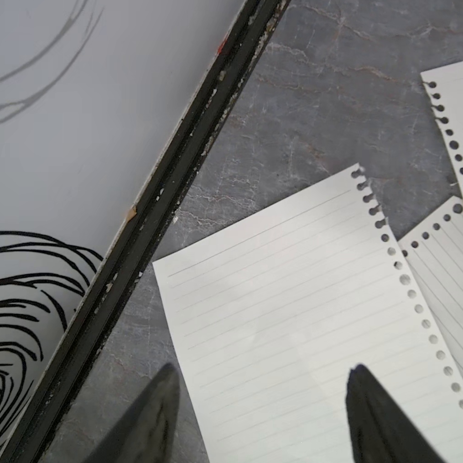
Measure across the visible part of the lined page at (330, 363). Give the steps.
True span ≈ 17.8 cm
Opposite edges: (200, 427), (431, 315)
Span in pixels = sqrt((431 - 200)^2 + (427 - 315)^2) = 257 px
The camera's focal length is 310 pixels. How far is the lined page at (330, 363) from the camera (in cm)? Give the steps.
Distance from the camera = focal length * true span / span in pixels = 310 * 17.8 / 257 = 21.5 cm
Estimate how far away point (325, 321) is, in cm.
21.6
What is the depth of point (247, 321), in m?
0.228
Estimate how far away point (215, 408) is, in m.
0.221
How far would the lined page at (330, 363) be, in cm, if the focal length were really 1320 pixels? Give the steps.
Distance from the camera = focal length * true span / span in pixels = 1320 * 17.8 / 257 = 91.4 cm
